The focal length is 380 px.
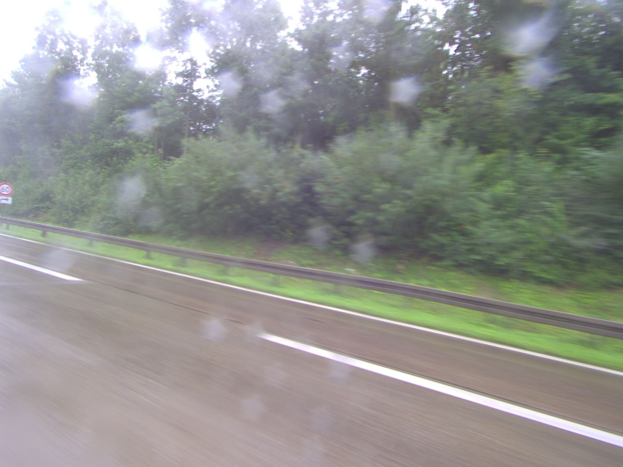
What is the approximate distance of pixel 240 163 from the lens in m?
18.2

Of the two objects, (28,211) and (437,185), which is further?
(28,211)

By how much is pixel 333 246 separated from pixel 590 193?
1012 cm

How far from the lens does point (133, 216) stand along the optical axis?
2219 cm

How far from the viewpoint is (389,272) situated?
1396 cm

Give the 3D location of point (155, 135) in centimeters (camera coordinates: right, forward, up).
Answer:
(-1310, 3229, 792)

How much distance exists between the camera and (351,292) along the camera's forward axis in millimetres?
10940

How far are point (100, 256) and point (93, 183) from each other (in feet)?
52.1

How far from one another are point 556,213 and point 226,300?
10676 mm

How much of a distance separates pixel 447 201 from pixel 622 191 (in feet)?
16.6

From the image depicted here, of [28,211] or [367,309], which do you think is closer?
[367,309]

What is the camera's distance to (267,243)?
1770 cm

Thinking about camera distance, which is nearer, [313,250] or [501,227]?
[501,227]

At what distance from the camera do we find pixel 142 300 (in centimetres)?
751

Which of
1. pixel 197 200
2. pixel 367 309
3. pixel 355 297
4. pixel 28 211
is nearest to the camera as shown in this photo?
pixel 367 309

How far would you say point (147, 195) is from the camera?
2278 cm

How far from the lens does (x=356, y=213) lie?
50.9ft

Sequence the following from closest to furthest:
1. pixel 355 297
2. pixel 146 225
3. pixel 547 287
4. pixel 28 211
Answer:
pixel 355 297, pixel 547 287, pixel 146 225, pixel 28 211

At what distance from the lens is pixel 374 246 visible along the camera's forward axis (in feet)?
50.9

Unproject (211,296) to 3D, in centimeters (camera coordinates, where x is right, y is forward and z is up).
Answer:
(-232, 882, -140)

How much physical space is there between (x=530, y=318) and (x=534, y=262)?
197 inches

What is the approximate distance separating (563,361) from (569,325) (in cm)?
110

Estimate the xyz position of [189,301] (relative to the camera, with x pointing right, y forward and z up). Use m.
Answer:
(-2.55, 7.88, -1.37)
